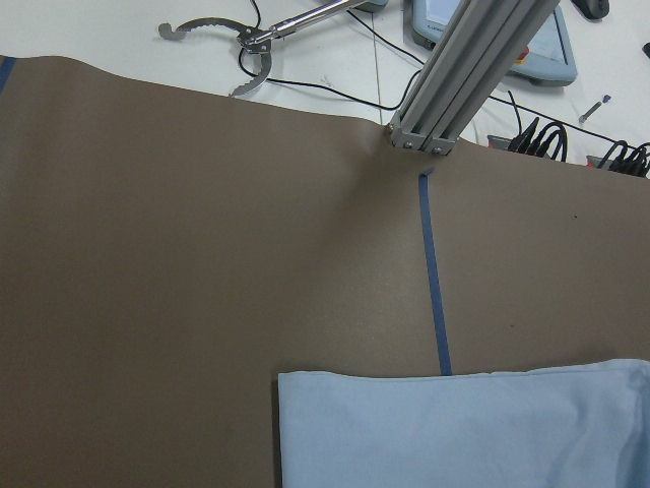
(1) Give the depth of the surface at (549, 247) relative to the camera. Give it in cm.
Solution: 49.0 cm.
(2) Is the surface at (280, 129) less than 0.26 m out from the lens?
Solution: No
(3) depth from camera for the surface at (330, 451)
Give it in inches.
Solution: The surface at (330, 451) sits about 13.2 in away.
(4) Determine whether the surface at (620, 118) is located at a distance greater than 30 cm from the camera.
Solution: Yes
